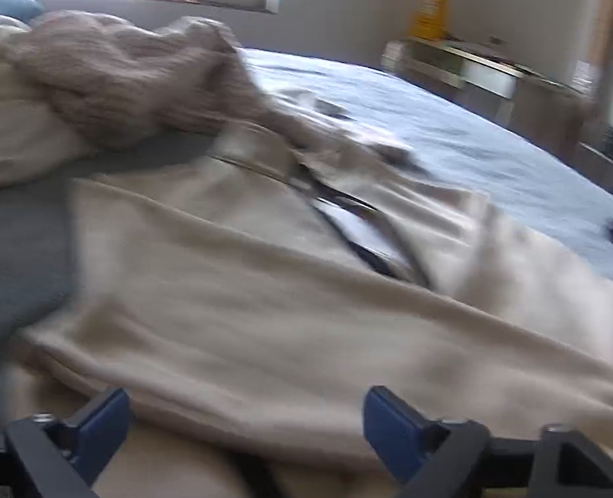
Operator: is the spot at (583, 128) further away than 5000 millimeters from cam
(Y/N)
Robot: N
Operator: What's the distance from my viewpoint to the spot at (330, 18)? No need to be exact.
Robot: 2196 millimeters
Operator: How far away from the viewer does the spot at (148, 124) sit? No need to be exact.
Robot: 530 millimeters
